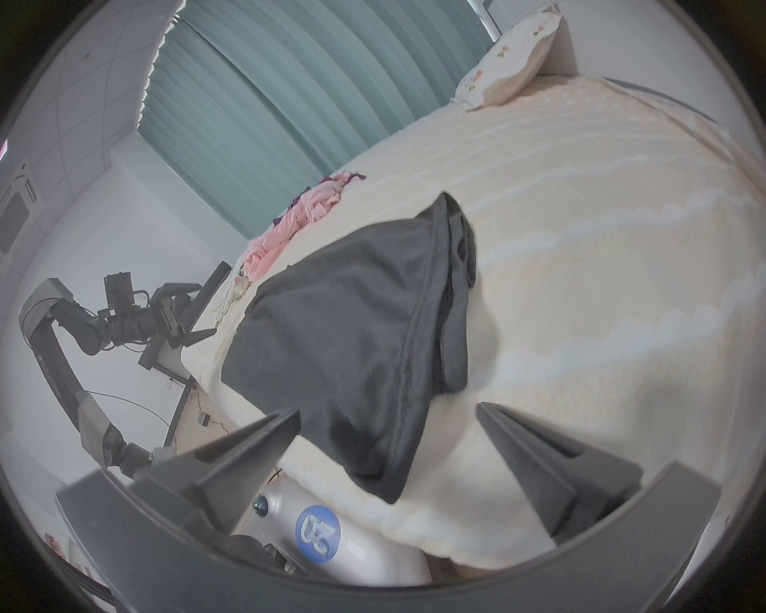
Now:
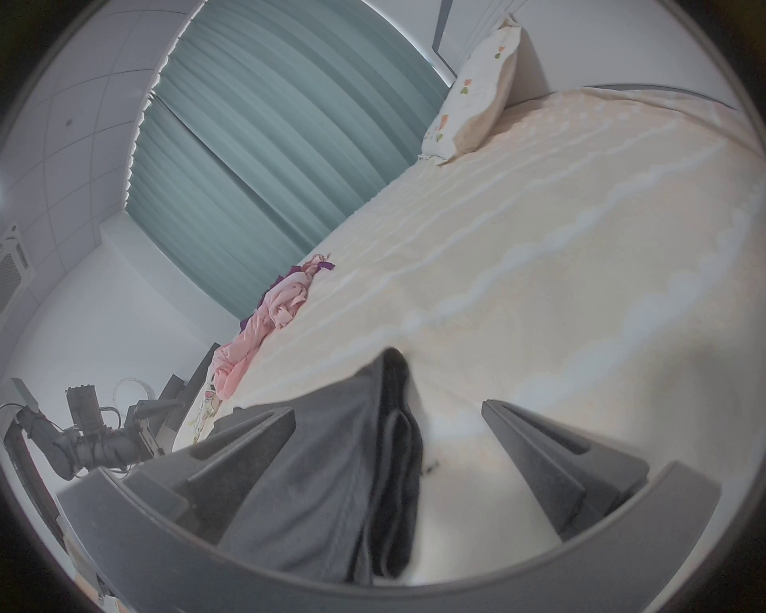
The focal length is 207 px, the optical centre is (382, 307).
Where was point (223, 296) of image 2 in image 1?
[234, 217]
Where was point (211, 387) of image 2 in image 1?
[239, 274]
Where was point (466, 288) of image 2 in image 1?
[465, 173]
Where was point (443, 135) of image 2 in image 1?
[475, 86]
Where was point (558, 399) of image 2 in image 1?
[496, 198]
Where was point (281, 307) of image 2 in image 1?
[318, 203]
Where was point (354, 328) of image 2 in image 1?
[391, 199]
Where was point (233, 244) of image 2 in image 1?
[251, 164]
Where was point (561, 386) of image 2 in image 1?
[498, 195]
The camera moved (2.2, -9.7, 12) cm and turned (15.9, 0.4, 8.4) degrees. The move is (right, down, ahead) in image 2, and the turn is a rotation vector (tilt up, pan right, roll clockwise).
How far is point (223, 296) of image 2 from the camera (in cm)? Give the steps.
Same point in image 1: (234, 217)
Lens distortion: too large to triangulate
Depth: about 225.8 cm
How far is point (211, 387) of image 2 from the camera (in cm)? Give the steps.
Same point in image 1: (239, 274)
Lens distortion: too large to triangulate
Depth: about 45.9 cm
